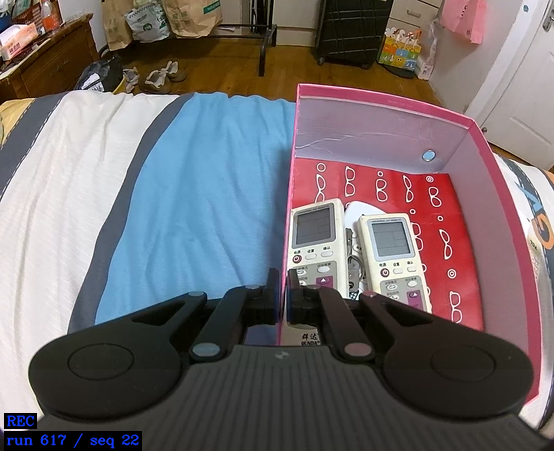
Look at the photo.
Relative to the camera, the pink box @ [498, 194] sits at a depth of 184 millimetres.
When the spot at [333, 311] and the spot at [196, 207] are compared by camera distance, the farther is the spot at [196, 207].
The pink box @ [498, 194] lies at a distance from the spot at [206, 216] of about 300 millimetres.
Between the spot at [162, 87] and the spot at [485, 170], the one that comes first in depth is the spot at [485, 170].
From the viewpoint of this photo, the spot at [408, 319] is 74 millimetres away.
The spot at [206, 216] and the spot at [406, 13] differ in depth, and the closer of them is the spot at [206, 216].
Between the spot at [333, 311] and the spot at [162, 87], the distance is 1262 millimetres.
